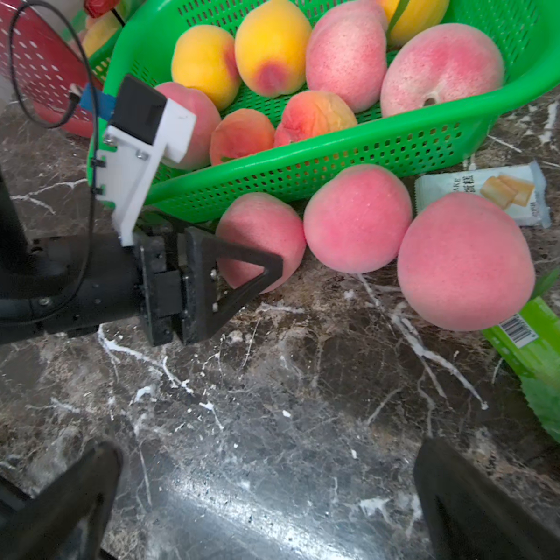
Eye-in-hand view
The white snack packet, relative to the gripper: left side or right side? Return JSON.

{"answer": "right"}

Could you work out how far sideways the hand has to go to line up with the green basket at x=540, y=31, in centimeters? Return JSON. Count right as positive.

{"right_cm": 16.6}

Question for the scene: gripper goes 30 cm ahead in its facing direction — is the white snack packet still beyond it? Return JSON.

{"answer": false}

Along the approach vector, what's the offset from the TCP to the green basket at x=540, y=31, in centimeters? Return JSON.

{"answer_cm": 17.6}

